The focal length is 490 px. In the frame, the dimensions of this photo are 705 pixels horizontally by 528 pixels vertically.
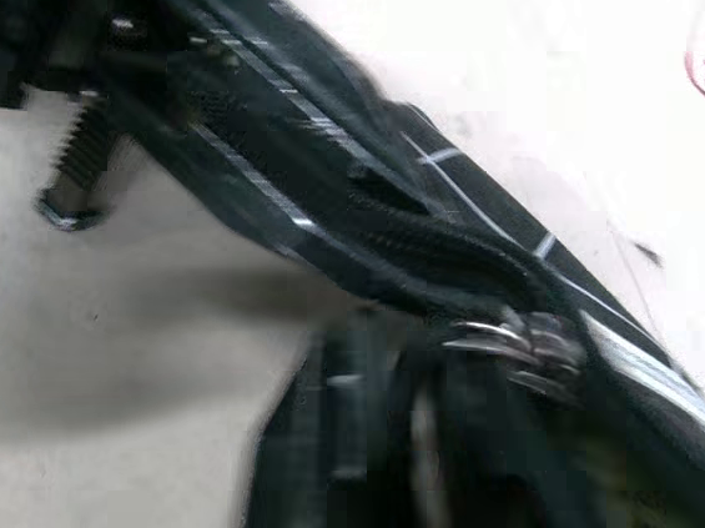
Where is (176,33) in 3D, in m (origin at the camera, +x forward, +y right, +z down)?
(0.084, -0.030, -0.040)

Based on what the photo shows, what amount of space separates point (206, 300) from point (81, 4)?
73 millimetres

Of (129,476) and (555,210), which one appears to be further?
(555,210)

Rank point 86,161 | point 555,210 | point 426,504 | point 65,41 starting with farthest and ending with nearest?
1. point 555,210
2. point 86,161
3. point 65,41
4. point 426,504

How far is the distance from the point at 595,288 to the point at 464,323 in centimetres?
2.8

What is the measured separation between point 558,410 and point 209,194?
6.5 cm

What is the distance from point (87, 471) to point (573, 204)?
0.198m

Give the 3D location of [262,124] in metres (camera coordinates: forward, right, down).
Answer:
(0.081, -0.015, -0.023)

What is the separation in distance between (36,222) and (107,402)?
0.052 metres

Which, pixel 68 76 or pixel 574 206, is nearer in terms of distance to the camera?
pixel 68 76

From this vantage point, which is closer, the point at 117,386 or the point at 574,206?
the point at 117,386

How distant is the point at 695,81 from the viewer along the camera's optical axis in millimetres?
283

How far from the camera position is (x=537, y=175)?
0.208 m

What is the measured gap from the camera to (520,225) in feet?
0.308

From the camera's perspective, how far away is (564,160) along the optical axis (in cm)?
21.9

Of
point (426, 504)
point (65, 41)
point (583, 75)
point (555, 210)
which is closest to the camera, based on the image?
point (426, 504)

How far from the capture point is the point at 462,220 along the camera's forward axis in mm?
87

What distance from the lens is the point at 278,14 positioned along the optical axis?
0.278 feet

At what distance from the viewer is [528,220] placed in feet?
0.317

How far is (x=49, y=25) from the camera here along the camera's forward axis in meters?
0.090

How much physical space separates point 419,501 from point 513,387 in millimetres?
21

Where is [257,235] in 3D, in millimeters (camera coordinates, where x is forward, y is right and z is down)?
(81, -16, -5)

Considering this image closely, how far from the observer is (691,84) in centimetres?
29.7
